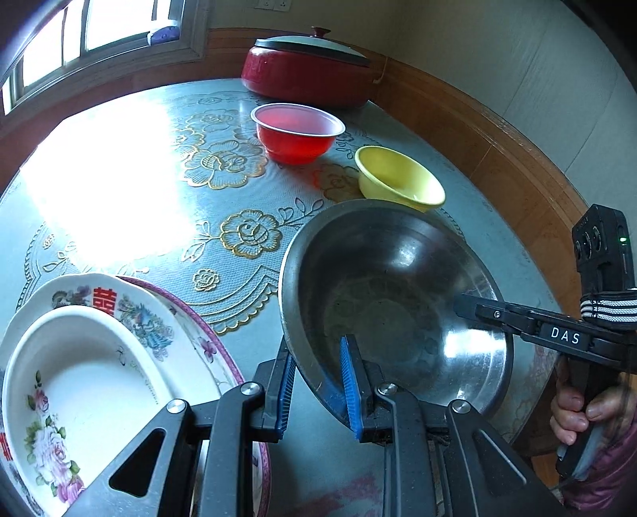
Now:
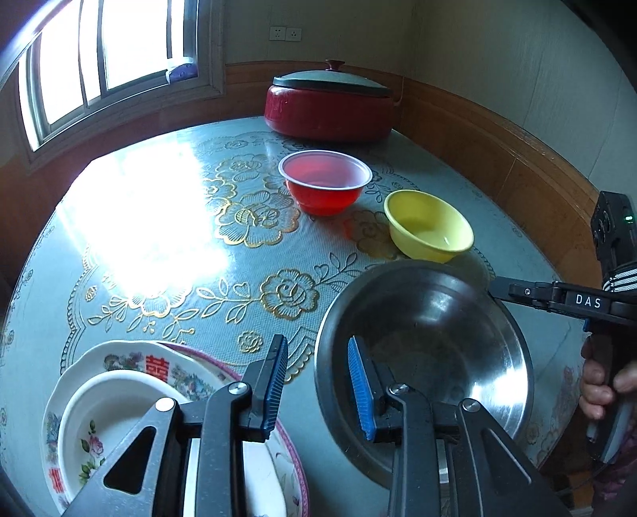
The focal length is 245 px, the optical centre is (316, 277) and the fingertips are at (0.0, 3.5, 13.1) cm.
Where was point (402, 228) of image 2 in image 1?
[372, 177]
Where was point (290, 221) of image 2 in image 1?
[257, 167]
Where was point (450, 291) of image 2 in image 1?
[423, 237]
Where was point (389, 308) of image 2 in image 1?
[357, 251]
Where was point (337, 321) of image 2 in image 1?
[300, 260]
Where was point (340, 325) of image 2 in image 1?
[303, 263]
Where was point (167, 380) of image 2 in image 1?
[114, 314]
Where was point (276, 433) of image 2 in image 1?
[223, 363]
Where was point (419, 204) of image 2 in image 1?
[391, 161]
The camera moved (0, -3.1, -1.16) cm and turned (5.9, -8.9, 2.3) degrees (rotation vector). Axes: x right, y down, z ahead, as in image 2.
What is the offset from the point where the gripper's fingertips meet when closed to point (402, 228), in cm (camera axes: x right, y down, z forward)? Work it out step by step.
Match in image 1: (372, 177)
Lens distortion: too large to triangulate
Estimated depth ≈ 23.9 cm
Right of the camera ≈ 8.9 cm
Down from the camera ≈ -5.0 cm
Offset = (right, down, depth) - fingertips = (8.9, -5.0, 23.9) - (0.0, 3.5, 13.1) = (8.9, -8.5, 10.8) cm
Between the fingers? no
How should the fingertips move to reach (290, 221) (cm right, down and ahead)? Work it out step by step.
Match in image 1: (257, 167)
Lens distortion: too large to triangulate
Estimated depth ≈ 29.8 cm
Right of the camera ≈ -3.3 cm
Down from the camera ≈ -7.0 cm
Offset = (right, down, depth) - fingertips = (-3.3, -7.0, 29.8) - (0.0, 3.5, 13.1) = (-3.3, -10.5, 16.7) cm
Between the fingers? no
